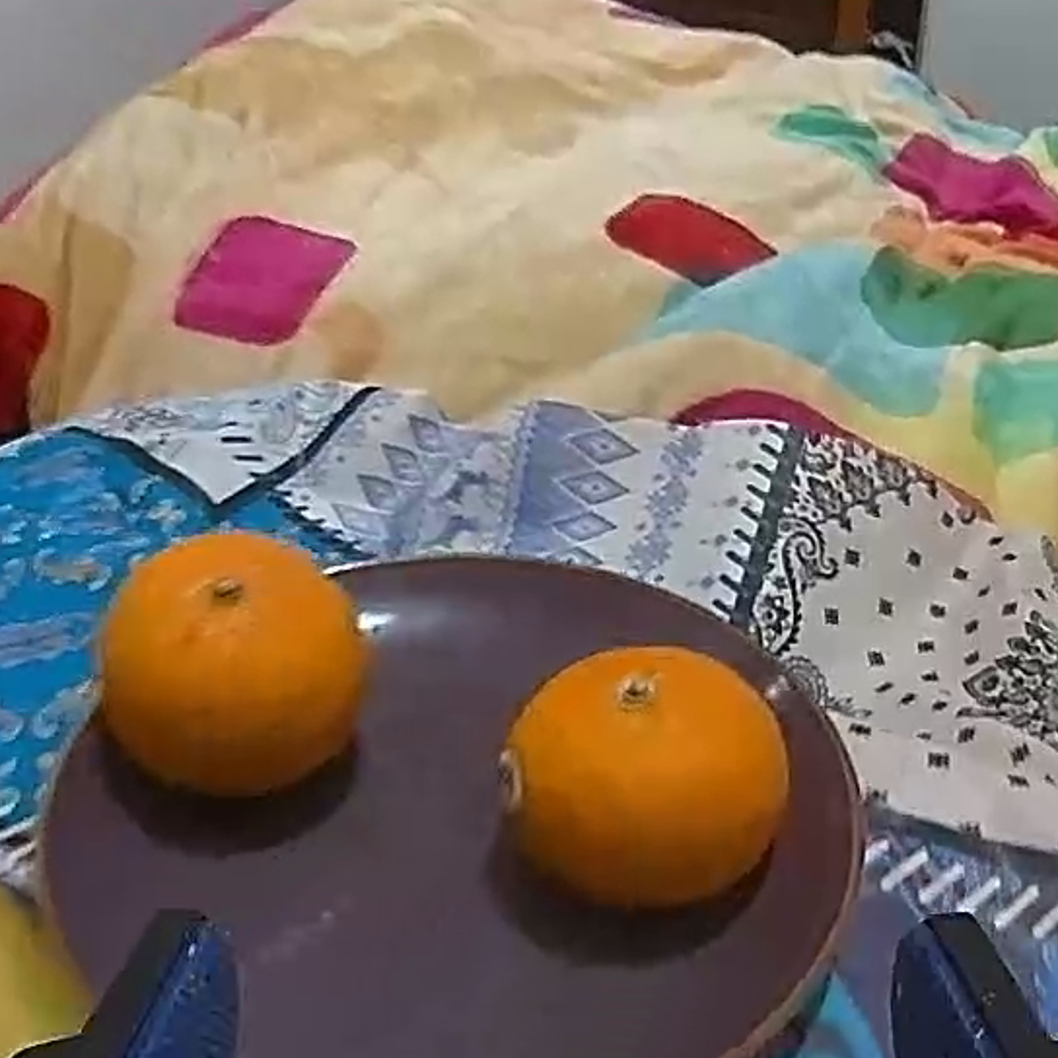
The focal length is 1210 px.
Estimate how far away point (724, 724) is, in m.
0.256
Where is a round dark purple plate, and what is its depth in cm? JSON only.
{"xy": [434, 1006], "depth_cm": 24.9}
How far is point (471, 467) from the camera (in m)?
0.497
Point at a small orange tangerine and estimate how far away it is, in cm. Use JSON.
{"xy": [228, 656], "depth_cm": 26.5}
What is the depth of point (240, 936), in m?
0.262
